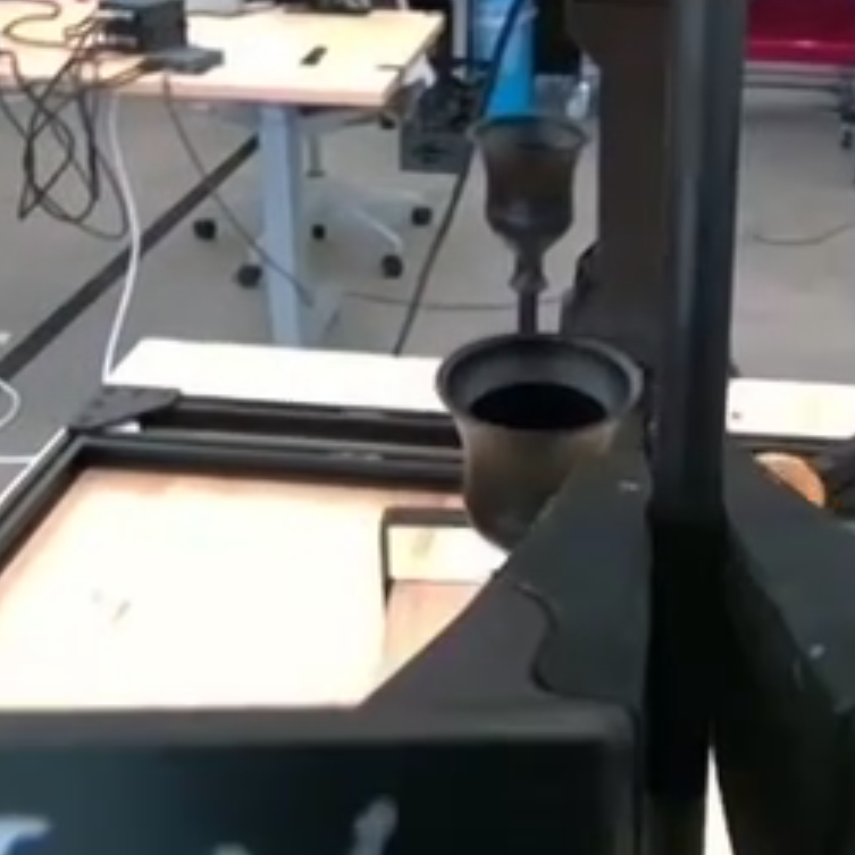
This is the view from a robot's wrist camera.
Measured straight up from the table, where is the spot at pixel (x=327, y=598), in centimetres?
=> It's 0.0cm up.
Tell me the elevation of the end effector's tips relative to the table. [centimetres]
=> The drop is 39.2cm.
